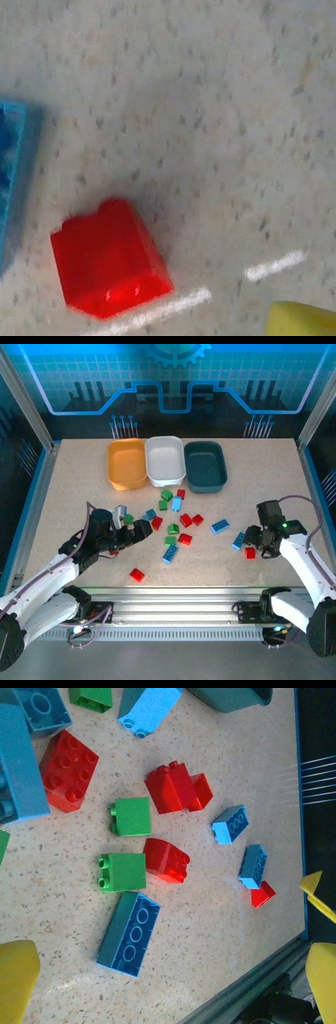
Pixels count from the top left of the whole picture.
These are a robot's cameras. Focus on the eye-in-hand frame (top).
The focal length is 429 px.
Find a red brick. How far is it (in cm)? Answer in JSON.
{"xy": [111, 260], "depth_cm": 14.4}
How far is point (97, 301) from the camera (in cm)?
15.2
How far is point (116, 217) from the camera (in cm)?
15.2
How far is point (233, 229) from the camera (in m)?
0.163
